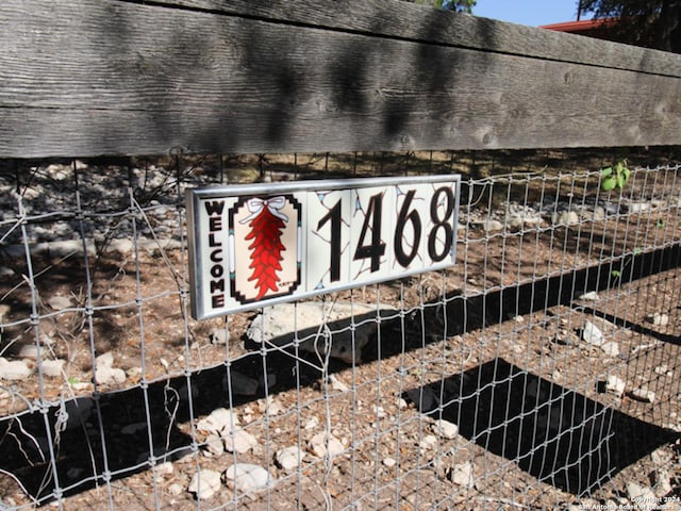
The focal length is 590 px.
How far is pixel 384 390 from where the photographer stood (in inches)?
135

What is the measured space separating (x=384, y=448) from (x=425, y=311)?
1586 millimetres

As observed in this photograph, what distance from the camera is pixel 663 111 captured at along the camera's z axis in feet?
8.11

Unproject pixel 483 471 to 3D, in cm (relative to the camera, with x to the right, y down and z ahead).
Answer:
(69, 104, 284)

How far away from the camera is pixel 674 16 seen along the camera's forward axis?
13844 mm

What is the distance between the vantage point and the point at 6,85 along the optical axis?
1.04m

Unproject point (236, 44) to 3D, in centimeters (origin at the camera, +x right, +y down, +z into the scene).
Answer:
(-23, -46, 128)

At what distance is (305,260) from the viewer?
155 centimetres

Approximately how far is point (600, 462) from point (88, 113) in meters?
2.95

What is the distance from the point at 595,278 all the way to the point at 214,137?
15.5 ft

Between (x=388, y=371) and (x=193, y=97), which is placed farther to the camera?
(x=388, y=371)

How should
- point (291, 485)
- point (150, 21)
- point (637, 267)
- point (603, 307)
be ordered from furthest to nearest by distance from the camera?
1. point (637, 267)
2. point (603, 307)
3. point (291, 485)
4. point (150, 21)

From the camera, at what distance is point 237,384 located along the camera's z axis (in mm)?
3242

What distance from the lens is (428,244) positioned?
1.85 metres

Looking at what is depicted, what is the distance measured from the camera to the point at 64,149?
3.72ft

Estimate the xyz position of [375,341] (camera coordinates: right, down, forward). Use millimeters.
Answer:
(226, 559, 3834)

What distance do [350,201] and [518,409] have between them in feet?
7.41

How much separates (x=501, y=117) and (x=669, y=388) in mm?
2707

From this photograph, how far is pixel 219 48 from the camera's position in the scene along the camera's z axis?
126 cm

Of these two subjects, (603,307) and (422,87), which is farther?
(603,307)

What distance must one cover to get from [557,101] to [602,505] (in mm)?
1895

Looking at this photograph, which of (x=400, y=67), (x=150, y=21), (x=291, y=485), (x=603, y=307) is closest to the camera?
(x=150, y=21)
